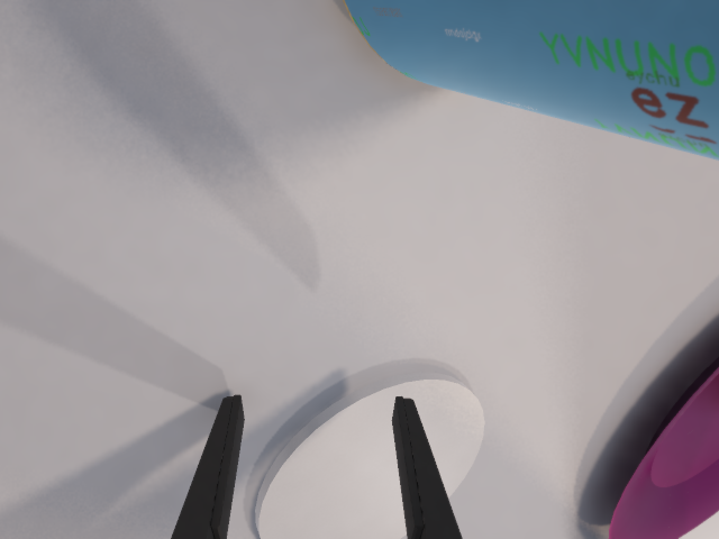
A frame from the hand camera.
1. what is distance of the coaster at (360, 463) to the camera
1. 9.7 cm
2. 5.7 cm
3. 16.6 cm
3.
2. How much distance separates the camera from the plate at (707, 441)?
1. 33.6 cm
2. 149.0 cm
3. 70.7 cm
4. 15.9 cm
1.
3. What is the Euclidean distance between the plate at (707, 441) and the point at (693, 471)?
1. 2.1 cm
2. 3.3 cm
2.
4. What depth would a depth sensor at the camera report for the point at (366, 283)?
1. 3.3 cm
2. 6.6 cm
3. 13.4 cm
3.
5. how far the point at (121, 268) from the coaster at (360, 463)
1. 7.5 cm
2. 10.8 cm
2.
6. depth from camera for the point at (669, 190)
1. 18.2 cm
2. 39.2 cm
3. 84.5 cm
1.
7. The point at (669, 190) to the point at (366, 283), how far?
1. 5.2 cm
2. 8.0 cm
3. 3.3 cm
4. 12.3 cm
4.
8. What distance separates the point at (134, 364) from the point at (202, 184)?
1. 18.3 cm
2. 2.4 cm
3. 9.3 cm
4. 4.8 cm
4.
